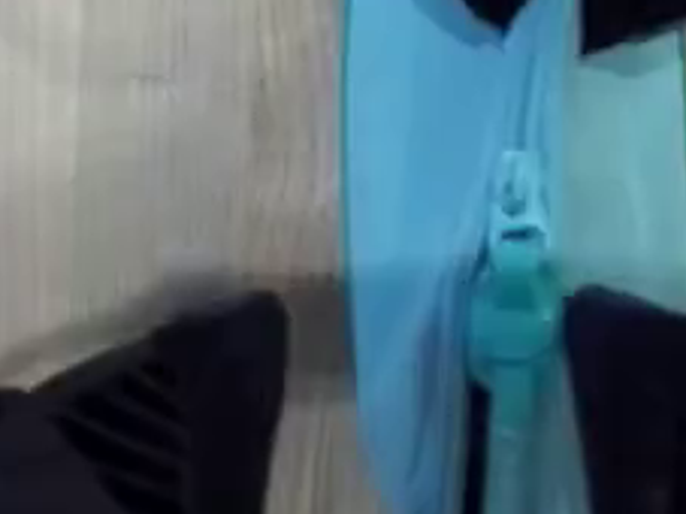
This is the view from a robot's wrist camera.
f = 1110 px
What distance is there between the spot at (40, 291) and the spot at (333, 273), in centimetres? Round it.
8
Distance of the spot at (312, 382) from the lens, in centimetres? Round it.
30
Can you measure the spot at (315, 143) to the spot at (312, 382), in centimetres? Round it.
7
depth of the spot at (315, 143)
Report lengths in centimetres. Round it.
30
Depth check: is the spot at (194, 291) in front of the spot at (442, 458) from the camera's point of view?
no
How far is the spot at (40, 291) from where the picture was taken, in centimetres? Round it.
30
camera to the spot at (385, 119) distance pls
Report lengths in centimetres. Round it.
26
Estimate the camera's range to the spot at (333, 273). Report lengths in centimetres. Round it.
30
